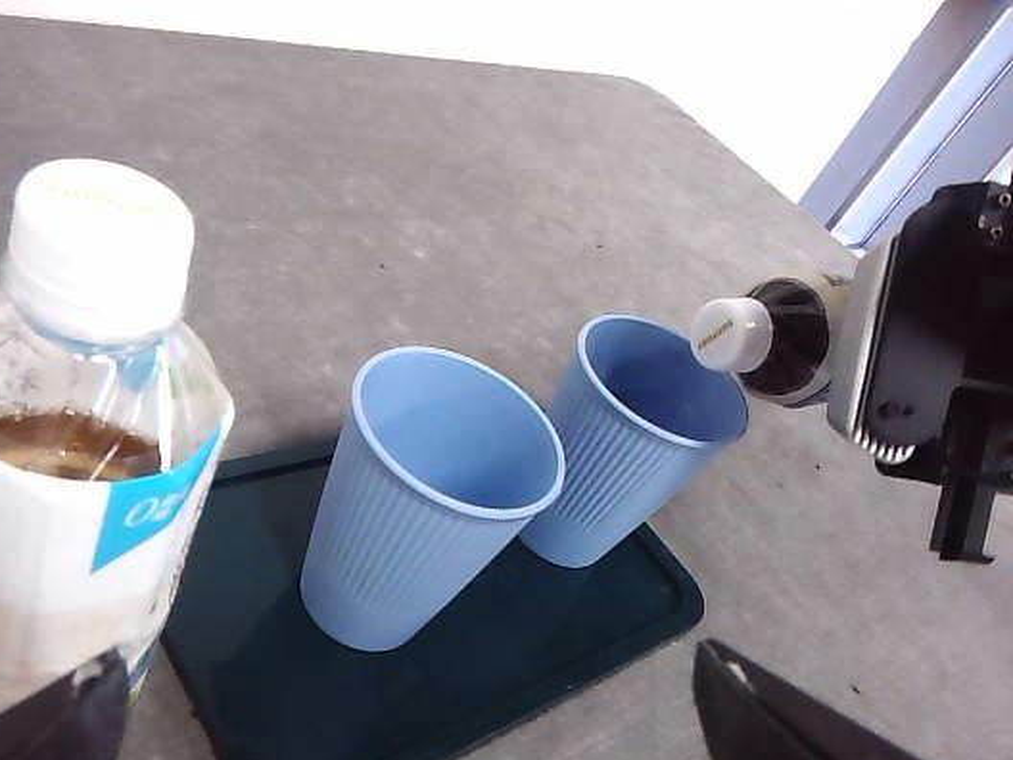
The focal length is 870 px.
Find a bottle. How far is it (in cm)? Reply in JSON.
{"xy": [73, 407], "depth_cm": 16.3}
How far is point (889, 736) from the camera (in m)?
0.450
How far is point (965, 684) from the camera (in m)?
0.502
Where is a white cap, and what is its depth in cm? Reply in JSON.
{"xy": [94, 269], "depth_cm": 14.8}
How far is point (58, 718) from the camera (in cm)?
10.1
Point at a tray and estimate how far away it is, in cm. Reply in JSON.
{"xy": [319, 724], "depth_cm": 33.5}
